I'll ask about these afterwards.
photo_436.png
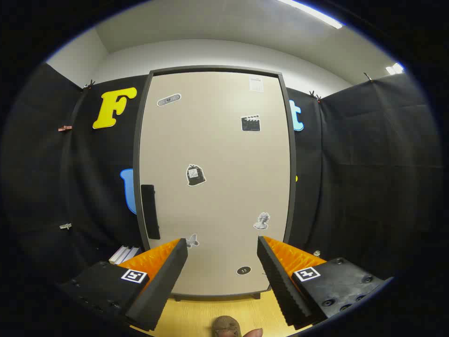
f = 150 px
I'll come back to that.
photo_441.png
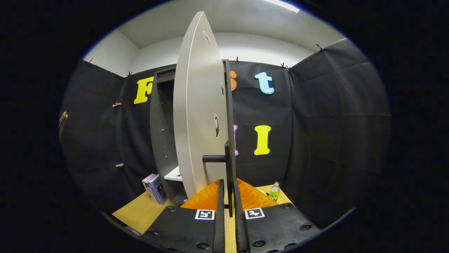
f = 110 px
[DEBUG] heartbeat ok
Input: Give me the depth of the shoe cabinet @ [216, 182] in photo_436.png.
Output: 11.9 inches.
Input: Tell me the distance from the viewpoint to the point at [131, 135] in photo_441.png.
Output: 31.1 inches.
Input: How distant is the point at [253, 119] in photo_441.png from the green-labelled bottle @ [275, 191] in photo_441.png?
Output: 26.4 inches.
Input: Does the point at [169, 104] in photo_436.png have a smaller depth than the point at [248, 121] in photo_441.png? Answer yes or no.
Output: Yes.
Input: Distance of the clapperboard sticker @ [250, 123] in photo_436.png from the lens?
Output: 12.4 inches.
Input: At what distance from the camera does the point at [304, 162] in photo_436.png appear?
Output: 39.5 inches.
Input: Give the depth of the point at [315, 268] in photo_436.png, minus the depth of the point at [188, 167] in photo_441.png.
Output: -1.9 inches.
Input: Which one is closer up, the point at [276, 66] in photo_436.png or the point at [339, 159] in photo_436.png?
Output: The point at [339, 159] in photo_436.png.
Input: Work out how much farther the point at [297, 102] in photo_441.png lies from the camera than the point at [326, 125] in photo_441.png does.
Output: 12.7 inches.
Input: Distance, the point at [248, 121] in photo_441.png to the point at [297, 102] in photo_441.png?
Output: 21.3 inches.
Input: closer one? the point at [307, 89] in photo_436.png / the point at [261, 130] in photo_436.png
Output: The point at [261, 130] in photo_436.png.
